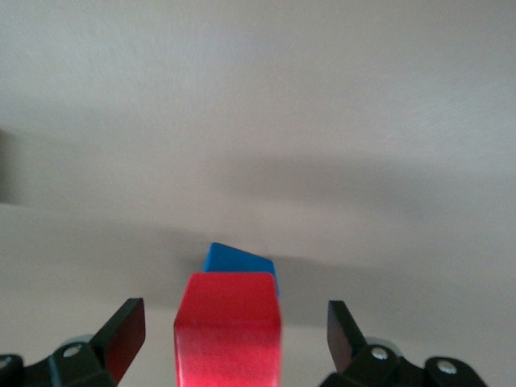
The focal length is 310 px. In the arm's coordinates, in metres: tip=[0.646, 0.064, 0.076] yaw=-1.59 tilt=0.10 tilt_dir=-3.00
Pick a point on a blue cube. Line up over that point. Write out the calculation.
Blue cube: at (239, 260)
Spot straight below the gripper: (239, 308)
Gap right in the image ≈ -0.002 m
Gap up in the image ≈ -0.002 m
Image right, in the arm's axes = (cos(yaw), sin(yaw)) = (cos(-1.59), sin(-1.59)) = (-0.019, -1.000)
Image up, in the arm's axes = (-sin(yaw), cos(yaw)) = (1.000, -0.019)
Move = gap right × image right + gap up × image up = -0.002 × (-0.019, -1.000) + (-0.002) × (1.000, -0.019) = (-0.002, 0.002) m
Goal = tip + move = (0.646, 0.064) + (-0.002, 0.002) = (0.644, 0.066) m
Length of the move = √((-0.002)² + 0.002²) = 0.003 m
Already lined up (within 0.02 m)? 0.003 < 0.02, so yes
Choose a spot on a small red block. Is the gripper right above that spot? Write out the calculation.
Small red block: at (230, 339)
Spot straight below the gripper: (239, 308)
Gap right in the image ≈ -0.005 m
Gap up in the image ≈ -0.009 m
Image right, in the arm's axes = (cos(yaw), sin(yaw)) = (cos(-1.59), sin(-1.59)) = (-0.019, -1.000)
Image up, in the arm's axes = (-sin(yaw), cos(yaw)) = (1.000, -0.019)
Move = gap right × image right + gap up × image up = -0.005 × (-0.019, -1.000) + (-0.009) × (1.000, -0.019) = (-0.009, 0.005) m
Goal = tip + move = (0.646, 0.064) + (-0.009, 0.005) = (0.637, 0.069) m
Length of the move = √((-0.009)² + 0.005²) = 0.010 m
Lined up (within 0.02 m)? 0.010 < 0.02, so yes
